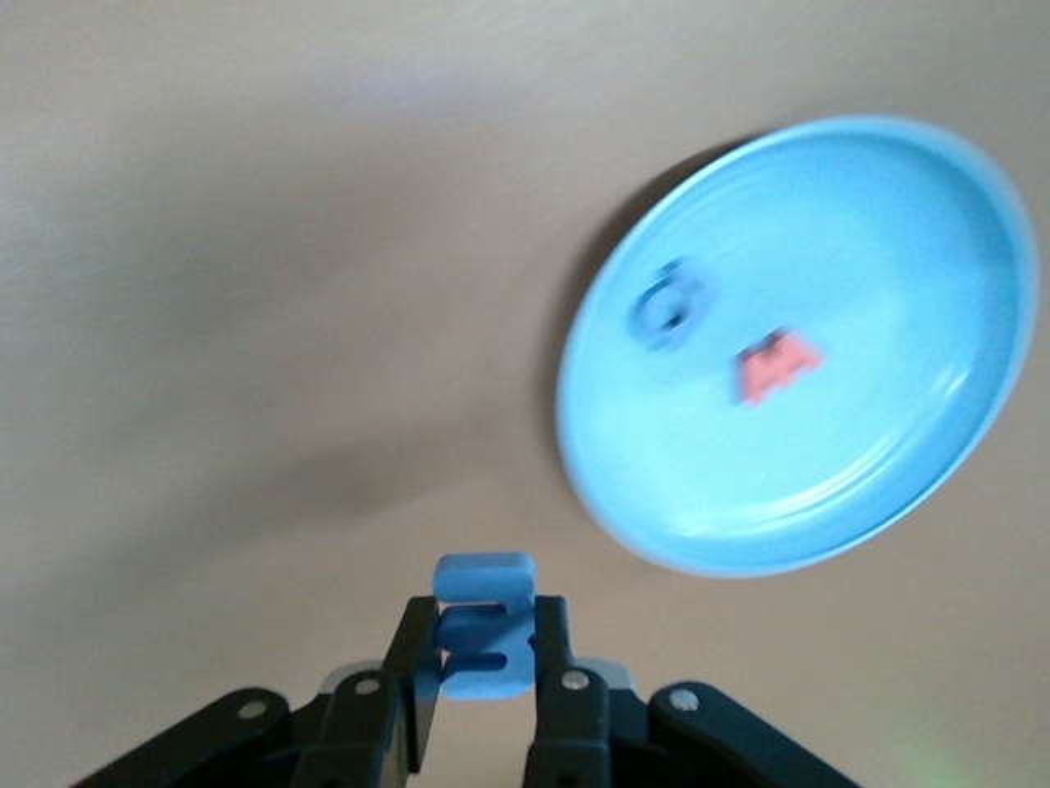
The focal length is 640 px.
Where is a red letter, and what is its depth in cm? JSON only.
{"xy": [778, 365], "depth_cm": 26.6}
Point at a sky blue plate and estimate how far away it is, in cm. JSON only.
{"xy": [888, 245], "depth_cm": 25.4}
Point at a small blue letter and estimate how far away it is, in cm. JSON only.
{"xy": [668, 309], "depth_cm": 25.1}
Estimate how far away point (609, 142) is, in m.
0.226
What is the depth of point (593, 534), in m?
0.304
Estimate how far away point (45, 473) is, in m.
0.250
